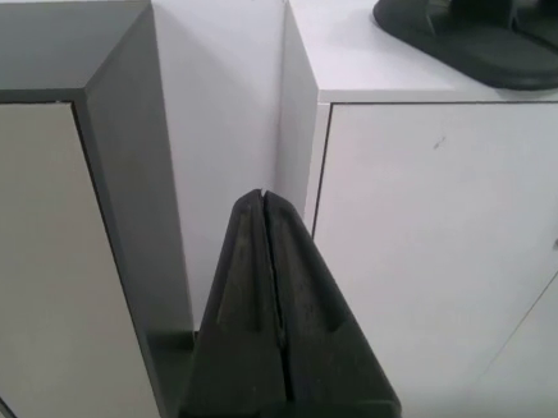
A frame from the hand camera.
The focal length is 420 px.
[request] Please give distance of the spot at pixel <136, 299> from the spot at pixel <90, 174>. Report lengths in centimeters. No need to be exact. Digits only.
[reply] 13
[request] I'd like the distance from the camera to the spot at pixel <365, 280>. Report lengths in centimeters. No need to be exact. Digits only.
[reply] 31
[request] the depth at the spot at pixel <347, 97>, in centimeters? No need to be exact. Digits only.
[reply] 22
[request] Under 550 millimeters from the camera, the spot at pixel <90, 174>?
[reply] Yes
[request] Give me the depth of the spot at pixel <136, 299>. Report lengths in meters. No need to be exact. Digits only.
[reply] 0.34
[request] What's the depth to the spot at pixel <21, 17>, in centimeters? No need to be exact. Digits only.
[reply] 32
